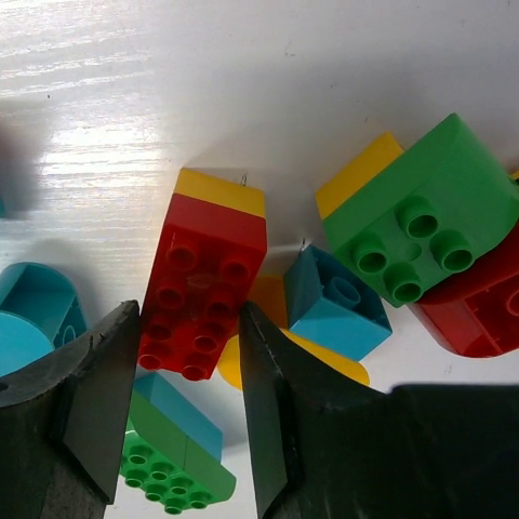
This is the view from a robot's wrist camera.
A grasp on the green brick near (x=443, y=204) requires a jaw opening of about 2 in.
